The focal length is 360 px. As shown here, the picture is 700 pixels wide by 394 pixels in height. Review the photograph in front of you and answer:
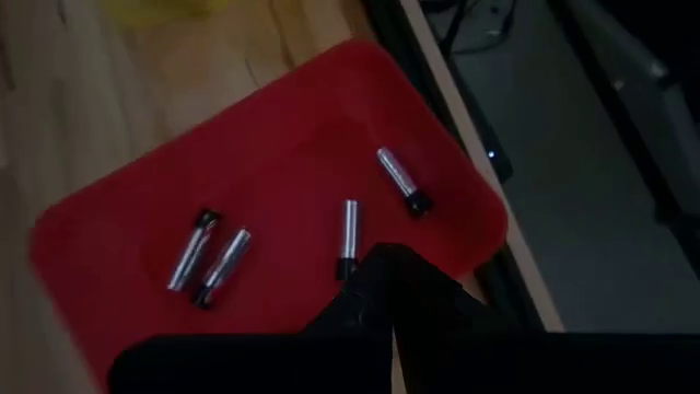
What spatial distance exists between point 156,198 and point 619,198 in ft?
4.830

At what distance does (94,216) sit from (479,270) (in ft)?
0.789

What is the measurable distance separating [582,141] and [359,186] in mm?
1359

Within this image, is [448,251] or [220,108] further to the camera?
[220,108]

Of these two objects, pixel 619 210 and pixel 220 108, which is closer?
pixel 220 108

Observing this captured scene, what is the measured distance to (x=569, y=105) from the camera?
1325 millimetres

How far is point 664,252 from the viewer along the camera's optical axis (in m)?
1.205

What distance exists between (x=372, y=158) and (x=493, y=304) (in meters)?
0.118

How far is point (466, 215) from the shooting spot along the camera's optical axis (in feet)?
0.693

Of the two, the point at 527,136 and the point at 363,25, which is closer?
the point at 363,25

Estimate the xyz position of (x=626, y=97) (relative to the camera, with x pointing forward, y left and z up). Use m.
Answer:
(1.351, -1.048, 0.387)

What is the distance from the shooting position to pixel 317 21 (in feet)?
0.851

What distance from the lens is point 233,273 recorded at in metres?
0.215

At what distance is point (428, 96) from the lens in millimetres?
237

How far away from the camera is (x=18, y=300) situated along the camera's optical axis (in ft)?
0.669

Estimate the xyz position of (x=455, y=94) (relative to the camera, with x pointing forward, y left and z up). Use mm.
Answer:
(237, -68, 70)

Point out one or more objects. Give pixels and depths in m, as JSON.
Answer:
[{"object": "red bin", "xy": [346, 239], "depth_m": 0.218}]

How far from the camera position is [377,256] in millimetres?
95
